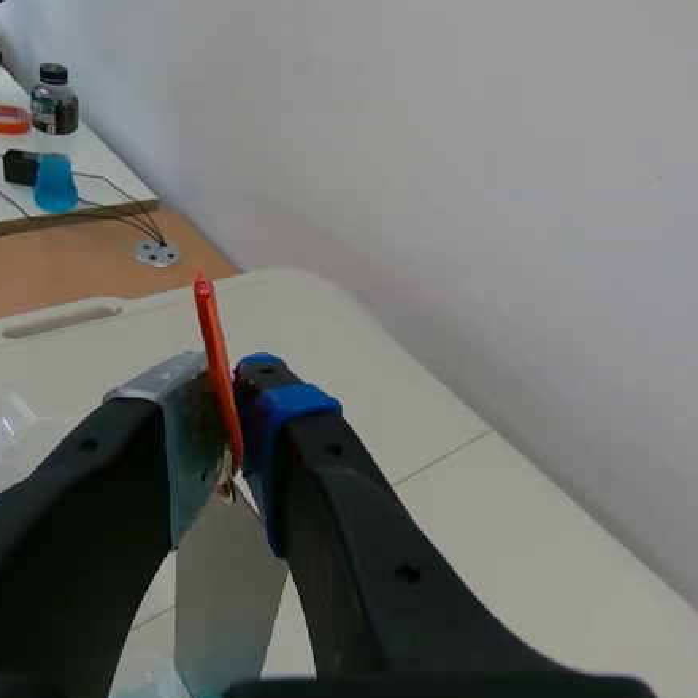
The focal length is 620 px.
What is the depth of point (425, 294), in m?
0.746
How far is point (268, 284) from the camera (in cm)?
63.5
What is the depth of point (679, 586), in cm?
60.1
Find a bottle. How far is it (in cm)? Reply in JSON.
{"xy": [53, 100], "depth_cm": 89.7}
